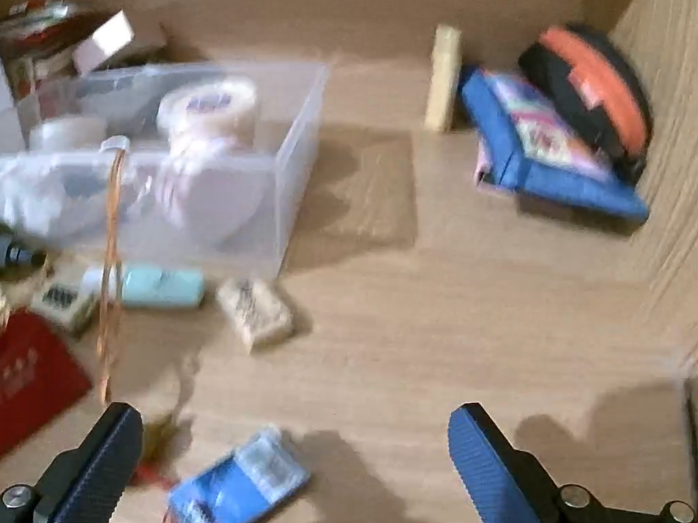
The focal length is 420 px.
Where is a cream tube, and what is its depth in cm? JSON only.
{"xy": [442, 79], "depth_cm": 31.9}
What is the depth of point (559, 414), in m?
0.163
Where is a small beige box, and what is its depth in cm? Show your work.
Position in the image: (259, 311)
Edge pixels: (232, 324), (277, 296)
Apparent size = √((277 - 232)² + (324 - 296)²) = 53 px
Real size ≈ 2.6 cm
Depth = focal length · real size / apparent size = 420 · 2.6 / 53 = 20.6 cm
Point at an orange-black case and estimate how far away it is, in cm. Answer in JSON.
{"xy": [594, 95], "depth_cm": 20.6}
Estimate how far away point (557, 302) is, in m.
0.211
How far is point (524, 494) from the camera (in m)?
0.066
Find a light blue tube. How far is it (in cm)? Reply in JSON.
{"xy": [156, 284], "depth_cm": 20.9}
